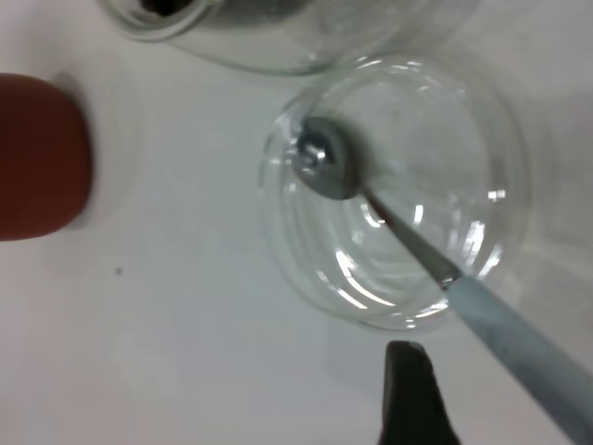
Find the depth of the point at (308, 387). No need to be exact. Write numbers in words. twenty-two centimetres
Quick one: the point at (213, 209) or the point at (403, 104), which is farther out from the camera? the point at (213, 209)
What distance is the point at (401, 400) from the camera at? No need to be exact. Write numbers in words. ten centimetres
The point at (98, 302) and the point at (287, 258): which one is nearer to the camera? the point at (287, 258)
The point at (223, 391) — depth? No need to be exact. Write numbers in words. twenty-six centimetres
